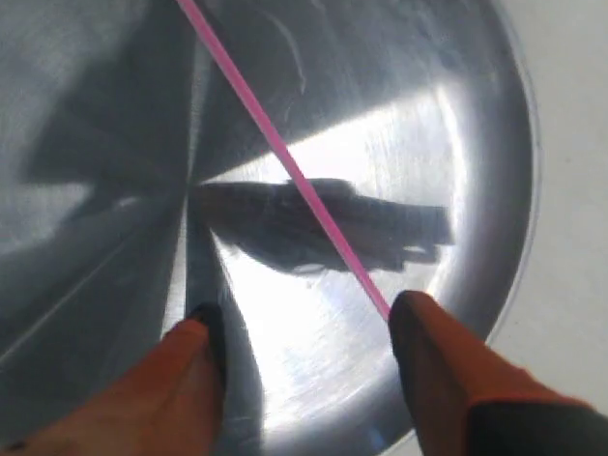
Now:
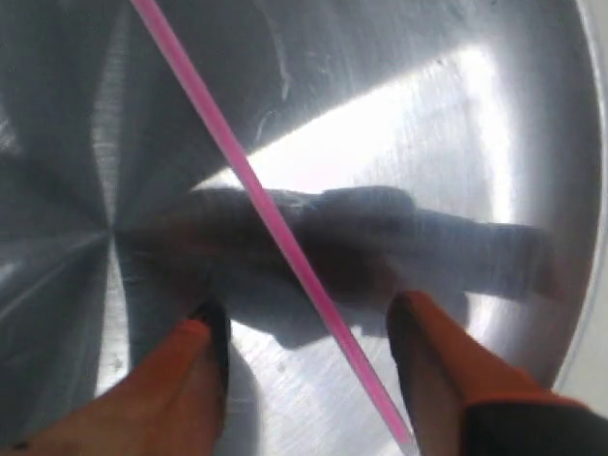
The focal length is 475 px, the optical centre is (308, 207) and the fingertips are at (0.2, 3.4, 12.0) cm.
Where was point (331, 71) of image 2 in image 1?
[334, 75]
